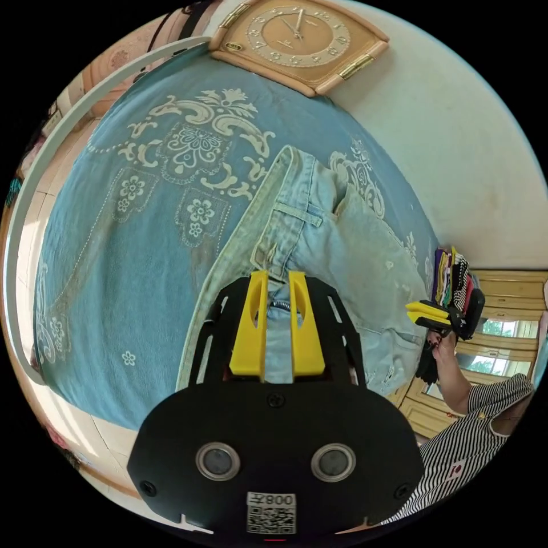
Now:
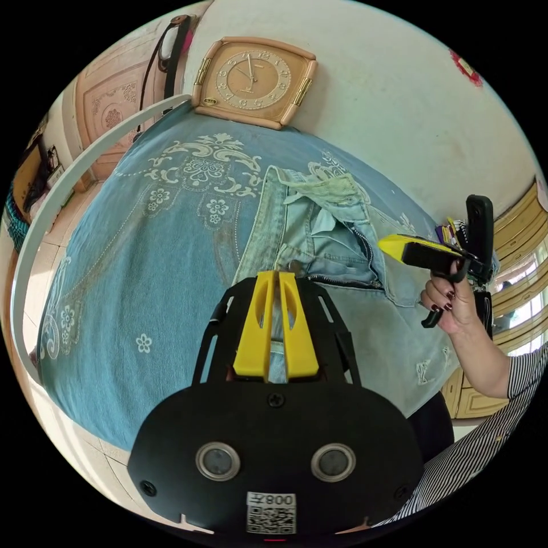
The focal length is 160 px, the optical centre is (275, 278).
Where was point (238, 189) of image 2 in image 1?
[232, 184]
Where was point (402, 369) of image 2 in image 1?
hidden
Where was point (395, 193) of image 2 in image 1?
[412, 207]
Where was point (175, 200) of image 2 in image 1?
[150, 196]
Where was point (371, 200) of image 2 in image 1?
[385, 212]
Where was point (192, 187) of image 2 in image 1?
[173, 176]
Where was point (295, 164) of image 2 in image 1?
[316, 152]
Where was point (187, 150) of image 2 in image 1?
[180, 113]
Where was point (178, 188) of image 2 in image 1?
[156, 176]
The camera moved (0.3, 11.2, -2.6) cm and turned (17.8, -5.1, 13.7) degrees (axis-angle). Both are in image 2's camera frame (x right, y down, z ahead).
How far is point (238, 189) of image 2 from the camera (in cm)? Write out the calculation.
Same point in image 1: (232, 184)
Lens distortion: too large to triangulate
Depth ≈ 25.9 cm
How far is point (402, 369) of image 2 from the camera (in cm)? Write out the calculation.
Same point in image 1: hidden, so can't triangulate
Depth ≈ 22.3 cm
